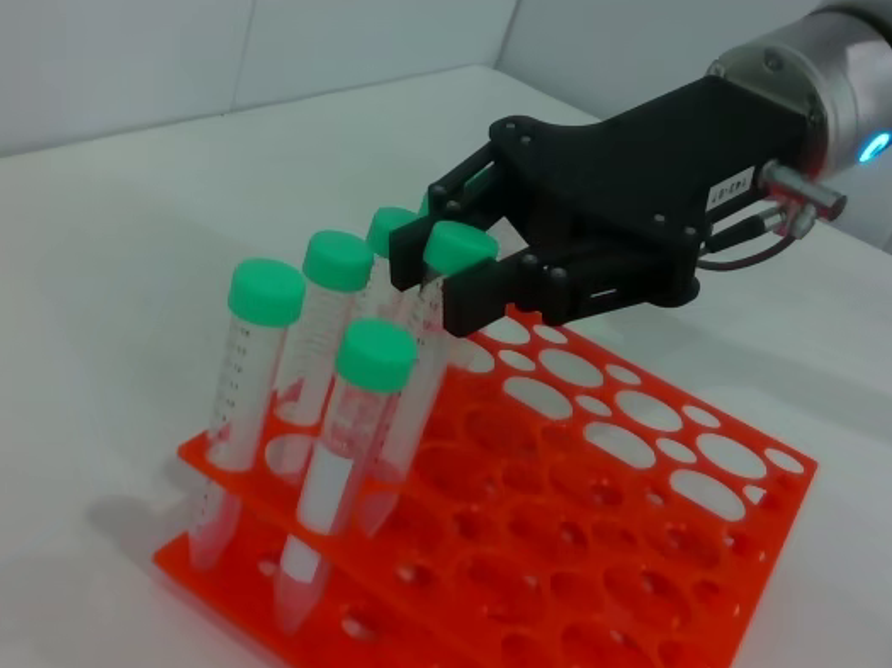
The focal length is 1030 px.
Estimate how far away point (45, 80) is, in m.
0.552
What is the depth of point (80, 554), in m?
0.341
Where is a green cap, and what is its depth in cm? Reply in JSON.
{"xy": [265, 286], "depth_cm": 28.0}
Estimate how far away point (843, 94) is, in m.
0.356
